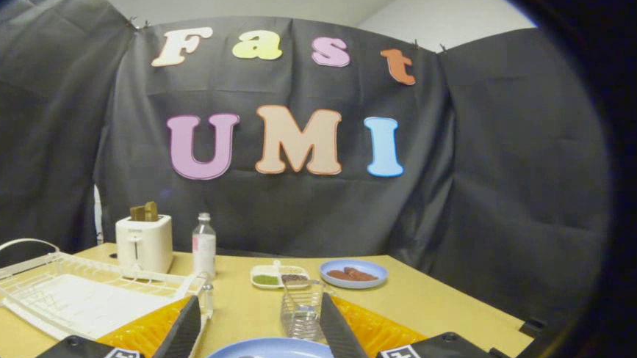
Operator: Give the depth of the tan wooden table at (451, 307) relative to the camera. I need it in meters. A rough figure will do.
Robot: 0.43 meters
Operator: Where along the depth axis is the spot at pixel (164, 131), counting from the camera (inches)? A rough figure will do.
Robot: 34 inches
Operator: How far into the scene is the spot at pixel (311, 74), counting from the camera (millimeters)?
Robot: 1080 millimeters
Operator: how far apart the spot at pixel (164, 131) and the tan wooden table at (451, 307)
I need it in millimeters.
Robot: 1211 millimeters
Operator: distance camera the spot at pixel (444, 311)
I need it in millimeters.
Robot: 412 millimeters
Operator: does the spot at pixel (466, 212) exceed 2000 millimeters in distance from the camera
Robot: no
